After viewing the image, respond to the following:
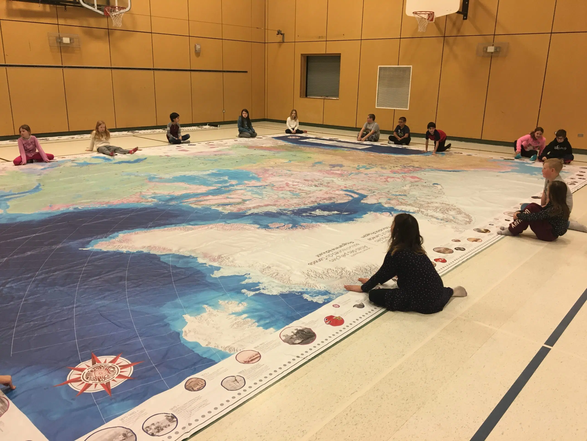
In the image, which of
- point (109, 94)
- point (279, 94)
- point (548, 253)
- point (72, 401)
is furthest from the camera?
point (279, 94)

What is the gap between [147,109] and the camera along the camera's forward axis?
12758mm

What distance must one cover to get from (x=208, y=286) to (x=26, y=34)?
32.3 feet

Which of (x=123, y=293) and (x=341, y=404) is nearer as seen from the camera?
(x=341, y=404)

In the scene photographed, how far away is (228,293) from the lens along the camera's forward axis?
3279 mm

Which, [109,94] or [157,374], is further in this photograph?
[109,94]

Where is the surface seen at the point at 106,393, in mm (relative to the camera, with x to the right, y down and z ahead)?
(-893, 828, 2238)

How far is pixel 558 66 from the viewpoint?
10000 millimetres

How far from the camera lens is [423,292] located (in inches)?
117

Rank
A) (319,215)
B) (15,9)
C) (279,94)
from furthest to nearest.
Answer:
1. (279,94)
2. (15,9)
3. (319,215)

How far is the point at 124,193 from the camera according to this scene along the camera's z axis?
591 cm

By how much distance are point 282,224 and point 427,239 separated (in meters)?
1.44

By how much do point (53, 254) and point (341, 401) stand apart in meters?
2.92

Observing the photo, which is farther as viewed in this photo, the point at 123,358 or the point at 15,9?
the point at 15,9

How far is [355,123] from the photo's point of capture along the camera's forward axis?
537 inches

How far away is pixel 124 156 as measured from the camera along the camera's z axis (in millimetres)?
8664

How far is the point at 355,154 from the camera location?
938 centimetres

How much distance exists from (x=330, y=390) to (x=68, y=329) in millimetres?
1626

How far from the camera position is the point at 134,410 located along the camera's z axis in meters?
2.12

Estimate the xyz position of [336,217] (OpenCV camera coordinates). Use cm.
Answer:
(47, -3, 507)

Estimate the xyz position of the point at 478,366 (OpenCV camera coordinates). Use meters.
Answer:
(0.98, 0.77, 2.47)

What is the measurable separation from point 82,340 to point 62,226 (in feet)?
7.75

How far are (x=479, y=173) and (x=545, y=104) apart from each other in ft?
13.4
